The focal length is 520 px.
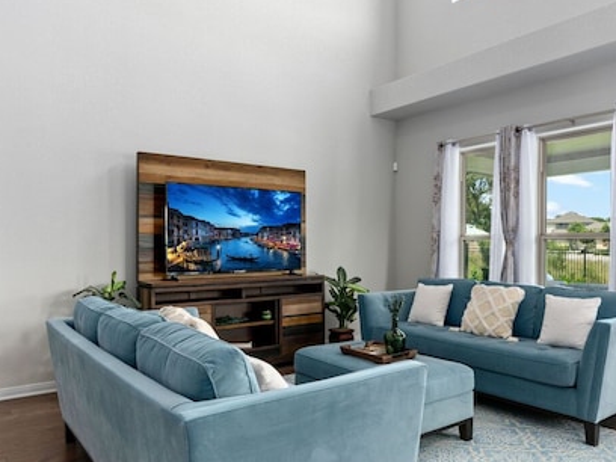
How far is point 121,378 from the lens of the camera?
188 centimetres

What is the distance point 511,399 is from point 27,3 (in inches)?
190

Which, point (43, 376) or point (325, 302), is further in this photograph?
point (325, 302)

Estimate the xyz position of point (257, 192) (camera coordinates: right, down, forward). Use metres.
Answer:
(-0.50, -0.39, 5.41)

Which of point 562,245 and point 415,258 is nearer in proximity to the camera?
point 562,245

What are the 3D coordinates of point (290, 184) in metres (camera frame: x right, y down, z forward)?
(-0.17, -0.49, 5.66)

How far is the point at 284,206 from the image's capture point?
557 cm

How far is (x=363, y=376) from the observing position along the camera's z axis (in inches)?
71.0

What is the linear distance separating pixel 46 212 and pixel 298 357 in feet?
8.27

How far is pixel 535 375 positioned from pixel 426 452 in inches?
36.9

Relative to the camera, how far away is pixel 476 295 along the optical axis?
4.30m

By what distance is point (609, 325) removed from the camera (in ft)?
9.65

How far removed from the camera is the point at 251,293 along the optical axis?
201 inches

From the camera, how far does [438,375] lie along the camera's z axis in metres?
2.94

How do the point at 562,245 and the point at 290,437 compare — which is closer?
the point at 290,437

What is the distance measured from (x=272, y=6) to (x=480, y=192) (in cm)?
308

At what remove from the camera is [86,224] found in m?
4.70

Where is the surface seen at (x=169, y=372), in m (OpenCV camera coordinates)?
(-0.47, 0.49, 1.82)

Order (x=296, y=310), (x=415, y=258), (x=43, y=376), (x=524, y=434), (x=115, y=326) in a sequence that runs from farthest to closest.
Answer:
(x=415, y=258)
(x=296, y=310)
(x=43, y=376)
(x=524, y=434)
(x=115, y=326)

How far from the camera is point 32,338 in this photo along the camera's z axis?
4452mm

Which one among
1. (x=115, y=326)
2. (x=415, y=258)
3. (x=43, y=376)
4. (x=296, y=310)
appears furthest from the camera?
(x=415, y=258)

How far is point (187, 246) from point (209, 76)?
174 centimetres

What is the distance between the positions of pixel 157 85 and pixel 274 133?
1271mm
